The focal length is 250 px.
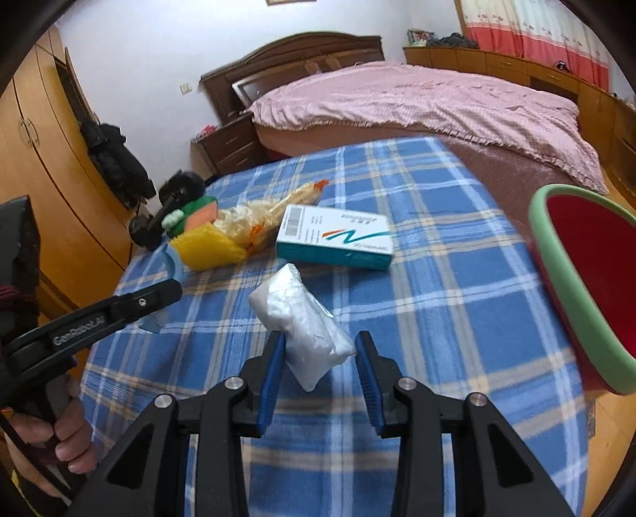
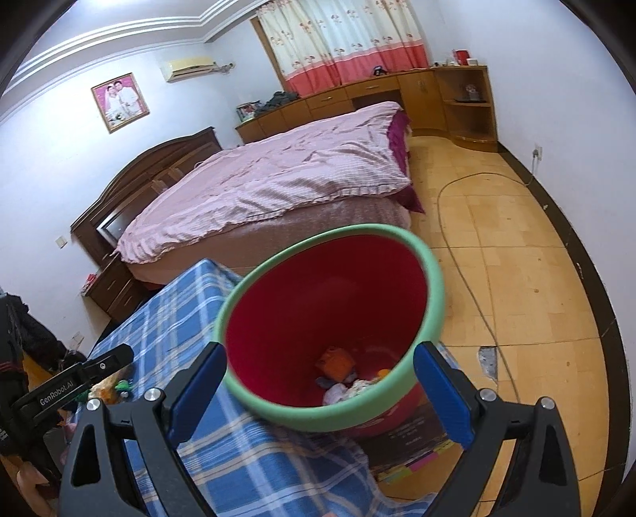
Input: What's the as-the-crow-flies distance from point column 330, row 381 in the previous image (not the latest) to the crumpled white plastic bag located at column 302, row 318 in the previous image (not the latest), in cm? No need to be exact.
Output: Roughly 6 cm in a straight line.
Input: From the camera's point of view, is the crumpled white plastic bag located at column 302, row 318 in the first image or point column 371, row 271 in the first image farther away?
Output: Point column 371, row 271 in the first image.
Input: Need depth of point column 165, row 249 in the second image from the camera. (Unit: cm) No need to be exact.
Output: 109 cm.
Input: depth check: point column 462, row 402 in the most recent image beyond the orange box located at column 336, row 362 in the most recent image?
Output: No.
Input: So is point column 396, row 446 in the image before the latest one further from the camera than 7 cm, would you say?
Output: Yes.
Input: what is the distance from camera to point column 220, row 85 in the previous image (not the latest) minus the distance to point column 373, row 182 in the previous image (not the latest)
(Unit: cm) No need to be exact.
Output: About 111 cm.
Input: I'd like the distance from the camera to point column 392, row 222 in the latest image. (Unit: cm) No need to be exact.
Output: I'd say 67 cm.
